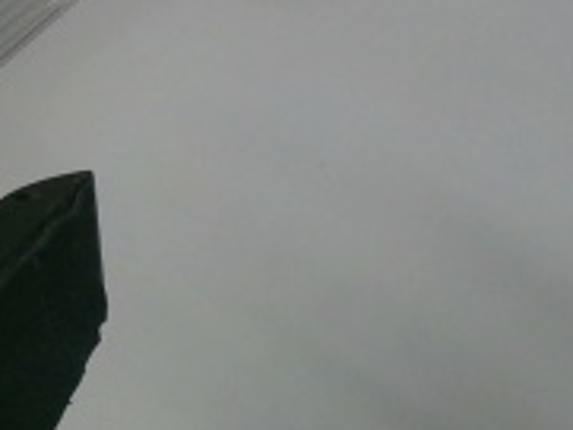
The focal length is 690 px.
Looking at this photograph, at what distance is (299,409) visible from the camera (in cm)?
19.1

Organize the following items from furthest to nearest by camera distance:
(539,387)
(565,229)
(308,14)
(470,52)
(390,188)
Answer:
(308,14)
(470,52)
(390,188)
(565,229)
(539,387)

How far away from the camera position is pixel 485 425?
178 mm

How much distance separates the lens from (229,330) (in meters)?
0.208

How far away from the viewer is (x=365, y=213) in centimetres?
21.9

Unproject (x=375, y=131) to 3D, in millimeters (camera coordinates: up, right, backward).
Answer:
(29, 31, -235)

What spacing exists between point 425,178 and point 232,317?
0.246 feet

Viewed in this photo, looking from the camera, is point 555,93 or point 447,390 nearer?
point 447,390

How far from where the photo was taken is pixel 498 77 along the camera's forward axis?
0.236 m

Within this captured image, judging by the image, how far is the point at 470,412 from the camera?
7.12 inches

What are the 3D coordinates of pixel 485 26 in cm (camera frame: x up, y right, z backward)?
(7.0, 7.4, -24.9)

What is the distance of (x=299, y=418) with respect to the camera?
0.622 feet

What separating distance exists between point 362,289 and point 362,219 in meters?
0.024

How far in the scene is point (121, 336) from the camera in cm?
21.5

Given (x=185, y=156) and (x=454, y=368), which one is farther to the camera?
(x=185, y=156)

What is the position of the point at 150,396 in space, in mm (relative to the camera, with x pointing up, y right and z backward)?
(-52, -39, -202)

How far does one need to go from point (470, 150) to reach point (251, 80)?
88 millimetres

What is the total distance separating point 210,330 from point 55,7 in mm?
182

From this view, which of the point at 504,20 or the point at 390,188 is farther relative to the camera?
the point at 504,20

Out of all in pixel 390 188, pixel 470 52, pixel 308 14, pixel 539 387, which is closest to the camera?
pixel 539 387

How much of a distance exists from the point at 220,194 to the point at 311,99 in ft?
0.161

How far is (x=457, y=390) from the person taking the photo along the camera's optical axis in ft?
0.605

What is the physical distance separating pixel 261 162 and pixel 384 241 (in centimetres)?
5.4
